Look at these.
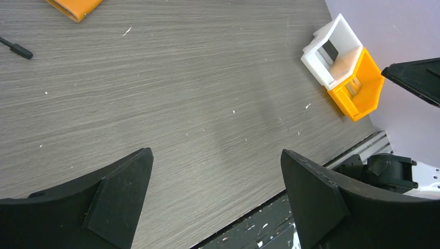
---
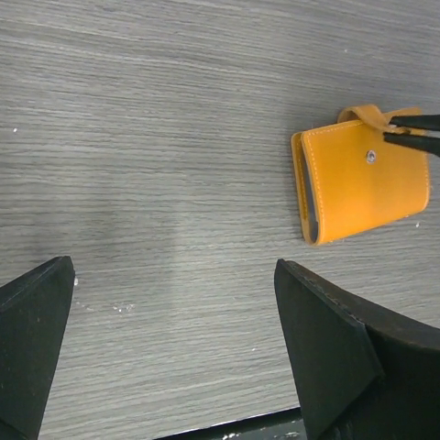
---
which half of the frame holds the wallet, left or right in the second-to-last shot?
left
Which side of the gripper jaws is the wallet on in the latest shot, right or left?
right
